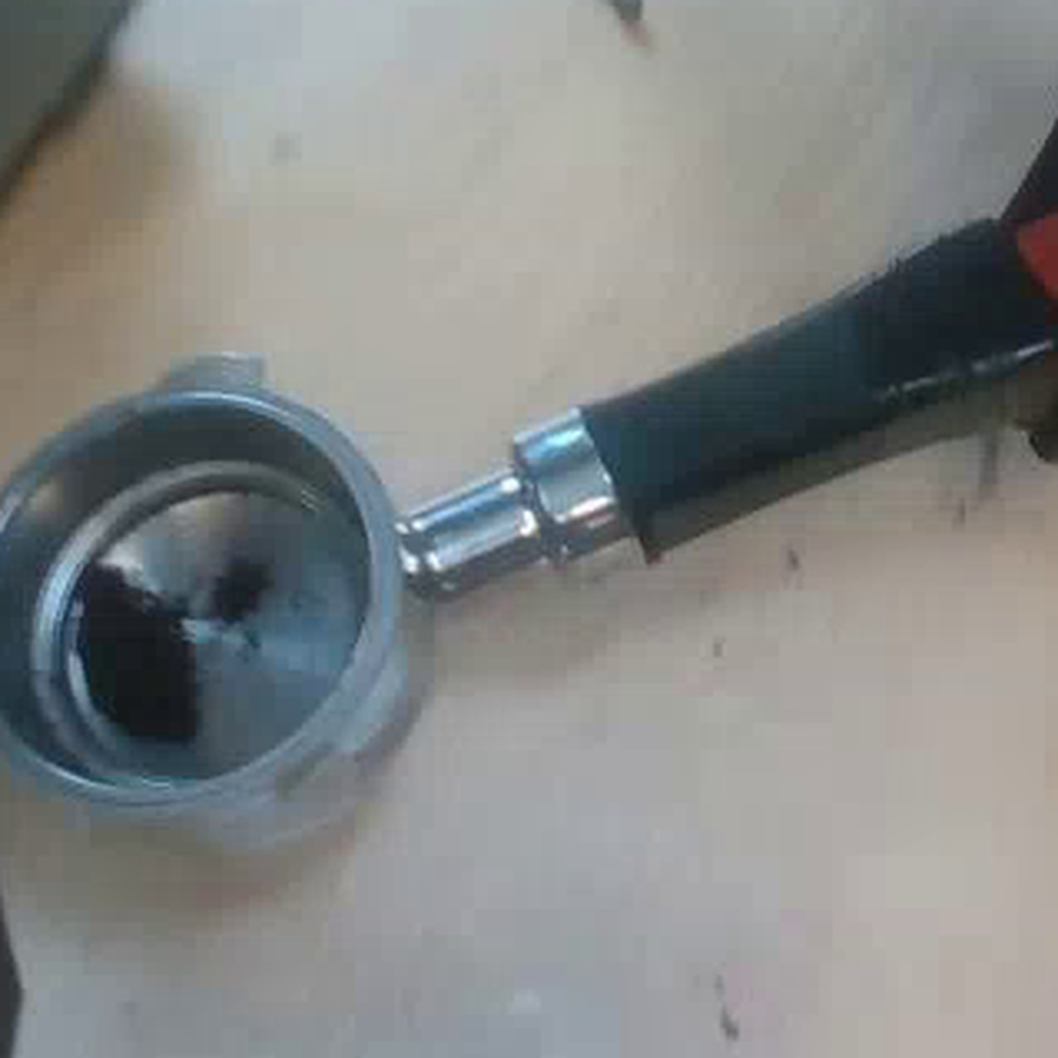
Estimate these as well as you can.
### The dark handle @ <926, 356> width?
approximately 2.4 centimeters

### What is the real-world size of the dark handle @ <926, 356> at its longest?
approximately 7.0 centimeters

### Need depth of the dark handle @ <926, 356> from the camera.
approximately 29.3 centimeters

